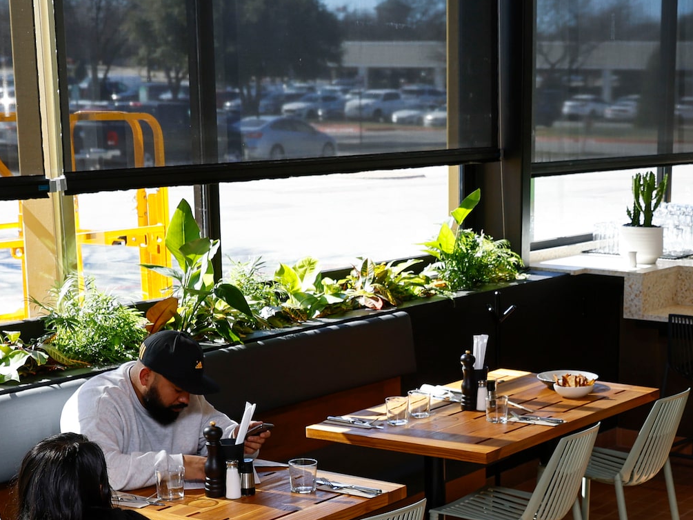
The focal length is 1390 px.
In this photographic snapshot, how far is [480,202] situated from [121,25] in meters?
2.67

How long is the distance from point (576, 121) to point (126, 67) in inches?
126

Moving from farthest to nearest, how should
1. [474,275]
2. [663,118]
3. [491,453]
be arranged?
[663,118] → [474,275] → [491,453]

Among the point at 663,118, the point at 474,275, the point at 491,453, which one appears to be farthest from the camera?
the point at 663,118

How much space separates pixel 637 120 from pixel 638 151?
0.62 feet

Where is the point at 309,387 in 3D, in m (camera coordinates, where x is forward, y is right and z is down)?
(5.70, -0.14, 0.52)

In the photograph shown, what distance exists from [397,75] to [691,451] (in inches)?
105

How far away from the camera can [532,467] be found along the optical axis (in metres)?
6.90

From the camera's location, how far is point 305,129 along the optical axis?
640 centimetres

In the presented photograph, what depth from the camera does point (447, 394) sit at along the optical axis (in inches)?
214

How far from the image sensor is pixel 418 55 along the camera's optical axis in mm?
6983

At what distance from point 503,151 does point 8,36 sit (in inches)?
122

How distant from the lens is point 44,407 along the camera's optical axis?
186 inches

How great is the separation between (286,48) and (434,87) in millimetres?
1074

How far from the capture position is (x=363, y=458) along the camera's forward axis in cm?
568

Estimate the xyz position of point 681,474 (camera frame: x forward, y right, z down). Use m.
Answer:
(7.31, 1.80, 1.15)

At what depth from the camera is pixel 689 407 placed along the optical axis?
7.62m

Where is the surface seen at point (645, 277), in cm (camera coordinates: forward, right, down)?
(748, 162, 9)

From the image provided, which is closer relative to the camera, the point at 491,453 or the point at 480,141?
the point at 491,453

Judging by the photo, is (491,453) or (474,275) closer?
(491,453)

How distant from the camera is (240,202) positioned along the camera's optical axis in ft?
21.5

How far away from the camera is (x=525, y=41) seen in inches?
293
